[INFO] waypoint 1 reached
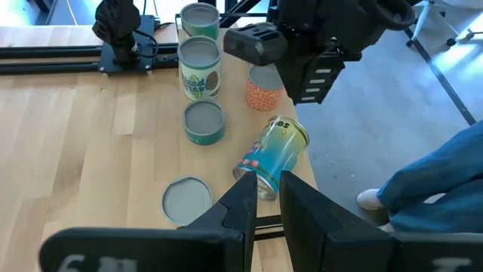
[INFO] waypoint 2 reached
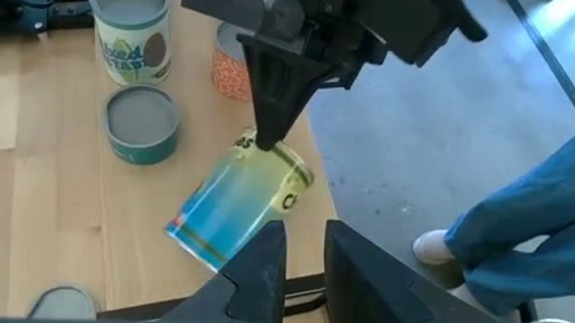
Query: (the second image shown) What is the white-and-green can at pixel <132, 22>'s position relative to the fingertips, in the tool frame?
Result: 11.5 cm left / 4.7 cm up / 25.7 cm forward.
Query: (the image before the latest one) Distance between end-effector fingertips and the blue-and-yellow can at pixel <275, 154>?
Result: 20.8 cm.
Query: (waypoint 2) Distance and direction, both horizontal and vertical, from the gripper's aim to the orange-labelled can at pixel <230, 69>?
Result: 4.0 cm left / 0.5 cm up.
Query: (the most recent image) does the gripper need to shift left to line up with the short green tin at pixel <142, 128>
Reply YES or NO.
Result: YES.
